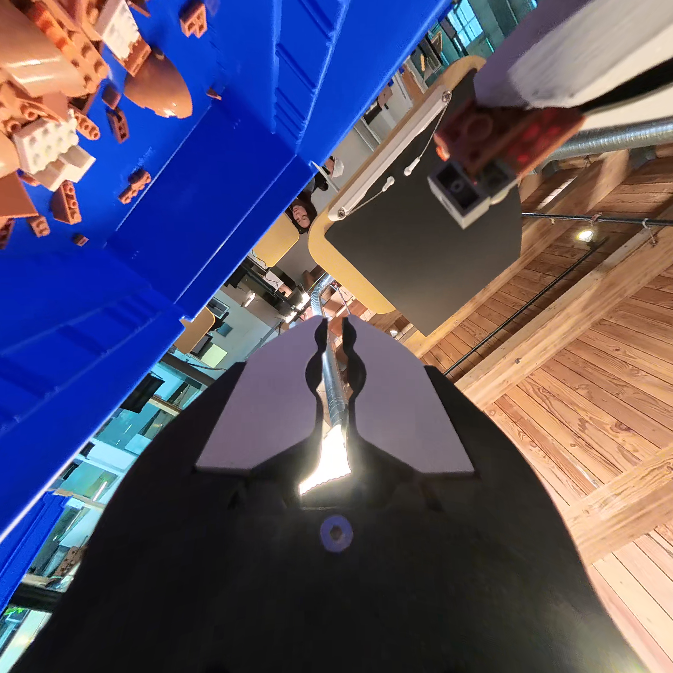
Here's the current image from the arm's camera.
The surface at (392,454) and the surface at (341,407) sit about 3.22m from each other.
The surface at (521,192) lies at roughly 4.27m from the camera.
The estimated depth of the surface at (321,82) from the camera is 0.14m.
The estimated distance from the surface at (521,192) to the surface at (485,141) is 5.45m.
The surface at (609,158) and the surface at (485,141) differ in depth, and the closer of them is the surface at (485,141).
